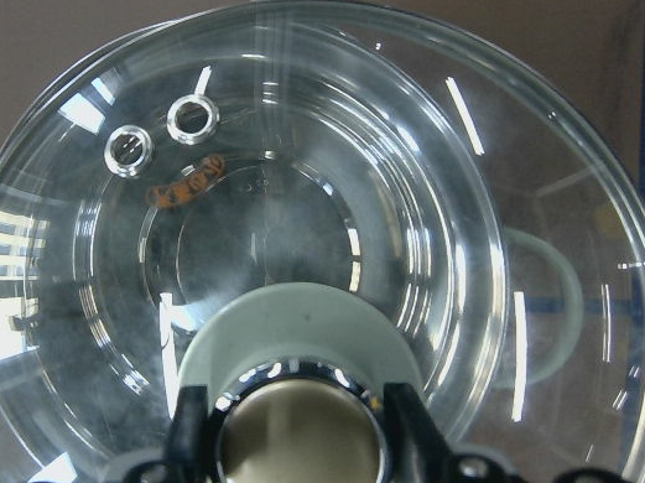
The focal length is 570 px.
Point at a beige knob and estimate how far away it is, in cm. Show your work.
Location: (300, 441)
Endpoints: (220, 440), (379, 440)
Span in the image = 379 − 220 = 159 px
Real span ≈ 3.6 cm
Depth = focal length × real span / span in the image = 570 × 3.6 / 159 = 12.9 cm
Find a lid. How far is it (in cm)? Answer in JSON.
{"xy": [66, 317], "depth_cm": 22.5}
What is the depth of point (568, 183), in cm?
21.1
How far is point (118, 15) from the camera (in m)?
0.385
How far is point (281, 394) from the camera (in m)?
0.132
